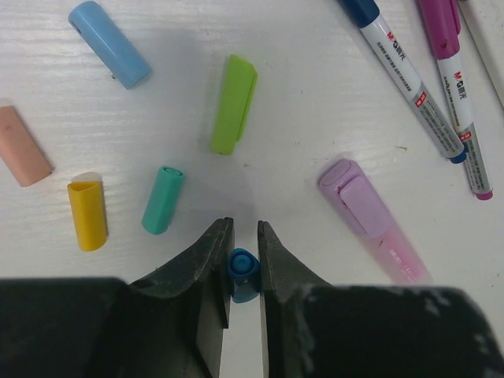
(1) How long is the lime green pen cap located at [240, 79] please? Use millimetres. Answer in JSON.
Solution: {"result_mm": 41}
(2) What distance separates the peach-capped grey highlighter located at [24, 157] from the lime green pen cap located at [240, 79]? Use millimetres. Answer in JSON.
Solution: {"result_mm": 91}
(3) Estimate depth: the lime green pen cap located at [240, 79]. Use millimetres. Answer in JSON.
Solution: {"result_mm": 128}
